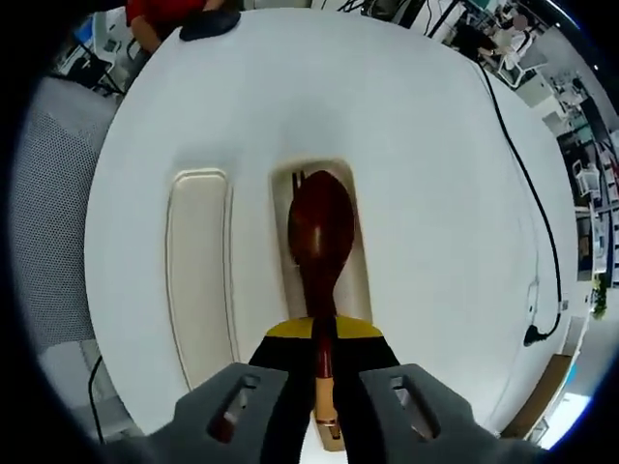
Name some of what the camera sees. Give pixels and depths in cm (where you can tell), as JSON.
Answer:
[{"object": "dark wooden spoon", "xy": [320, 232], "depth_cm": 12.6}, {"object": "flat cream lid", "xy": [198, 280], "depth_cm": 12.4}, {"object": "open case", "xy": [358, 275], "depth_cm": 13.8}, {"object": "smooth white table", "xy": [416, 126], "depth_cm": 16.6}, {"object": "black cable", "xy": [535, 194]}]

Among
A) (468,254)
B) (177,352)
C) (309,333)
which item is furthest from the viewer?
(468,254)

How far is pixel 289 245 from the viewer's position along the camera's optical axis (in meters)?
0.131

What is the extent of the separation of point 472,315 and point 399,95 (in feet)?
0.780

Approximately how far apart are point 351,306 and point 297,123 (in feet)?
0.480

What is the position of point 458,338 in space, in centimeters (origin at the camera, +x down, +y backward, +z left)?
(10.9, -14.2, -13.6)

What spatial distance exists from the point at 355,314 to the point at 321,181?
0.095m

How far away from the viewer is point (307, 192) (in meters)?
0.132

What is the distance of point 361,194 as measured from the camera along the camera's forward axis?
0.484 feet

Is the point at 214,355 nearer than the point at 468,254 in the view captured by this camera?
Yes

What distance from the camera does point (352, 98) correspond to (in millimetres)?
161

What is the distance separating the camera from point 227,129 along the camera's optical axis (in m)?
0.142

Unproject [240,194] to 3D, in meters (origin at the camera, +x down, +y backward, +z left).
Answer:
(-0.023, -0.136, 0.056)

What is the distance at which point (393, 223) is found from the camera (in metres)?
0.148

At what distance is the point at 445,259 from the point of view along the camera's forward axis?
15.0cm

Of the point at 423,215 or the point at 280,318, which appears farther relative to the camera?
the point at 423,215

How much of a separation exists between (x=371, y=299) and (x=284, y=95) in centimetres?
18.3

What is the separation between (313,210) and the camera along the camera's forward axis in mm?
129
